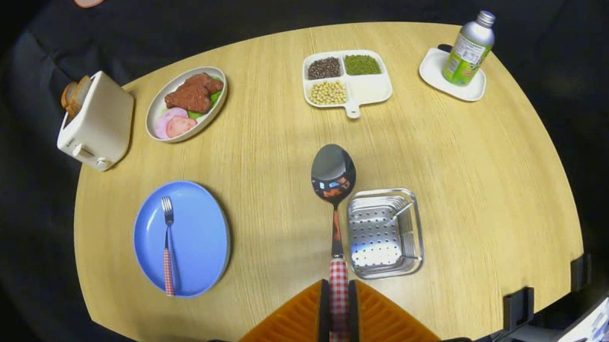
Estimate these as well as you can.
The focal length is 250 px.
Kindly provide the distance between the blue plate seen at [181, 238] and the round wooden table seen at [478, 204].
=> 46.2 cm
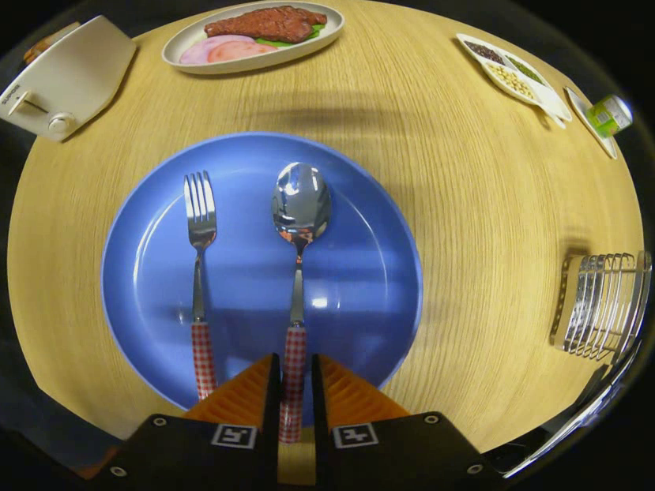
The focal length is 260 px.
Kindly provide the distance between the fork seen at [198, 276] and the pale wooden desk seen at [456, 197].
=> 18.8 cm
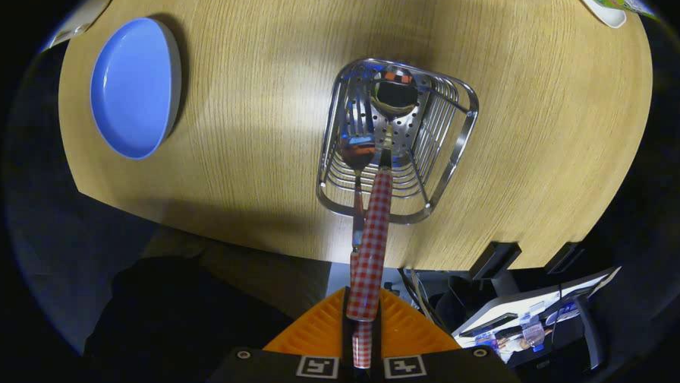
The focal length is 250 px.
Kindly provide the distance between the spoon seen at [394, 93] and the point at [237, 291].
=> 33.5 cm
